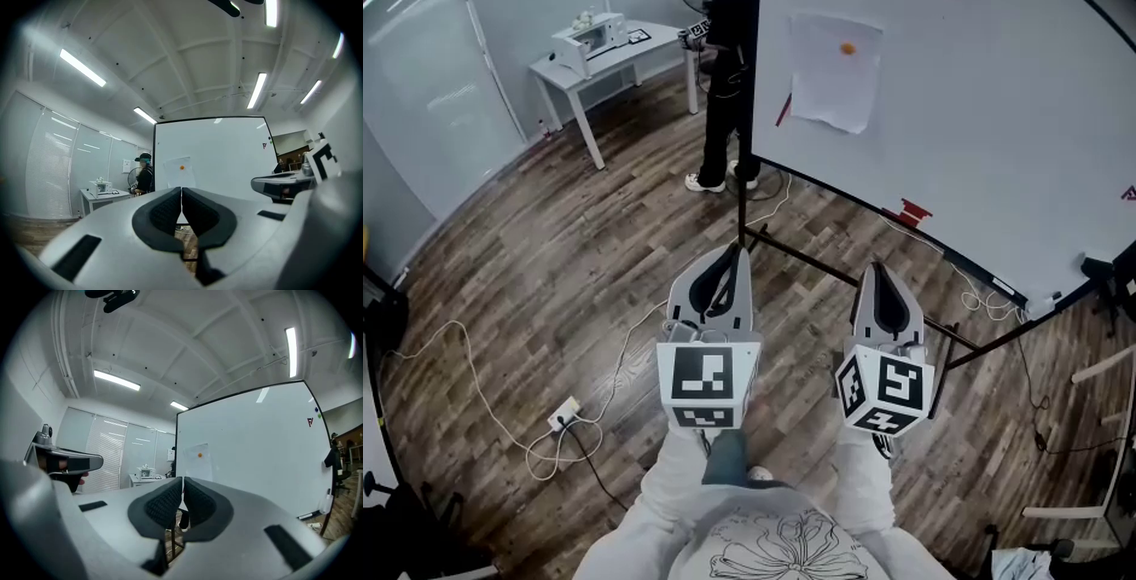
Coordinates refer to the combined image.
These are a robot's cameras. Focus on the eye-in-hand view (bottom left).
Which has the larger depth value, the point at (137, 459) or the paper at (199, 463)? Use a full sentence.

Given the point at (137, 459) and the paper at (199, 463), the farther one from the lens is the point at (137, 459).

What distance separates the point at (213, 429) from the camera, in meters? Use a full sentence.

From where the picture was taken, the point at (213, 429) is about 0.616 meters away.

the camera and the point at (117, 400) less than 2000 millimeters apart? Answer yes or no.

no

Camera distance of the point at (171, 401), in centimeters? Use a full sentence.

Along the camera's viewing axis, the point at (171, 401) is 356.0 centimeters out.

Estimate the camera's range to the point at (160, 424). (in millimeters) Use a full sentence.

Relative to the camera, the point at (160, 424) sits at a depth of 3779 millimeters.

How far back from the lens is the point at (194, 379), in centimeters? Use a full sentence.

The estimated depth of the point at (194, 379) from the camera is 272.2 centimeters.

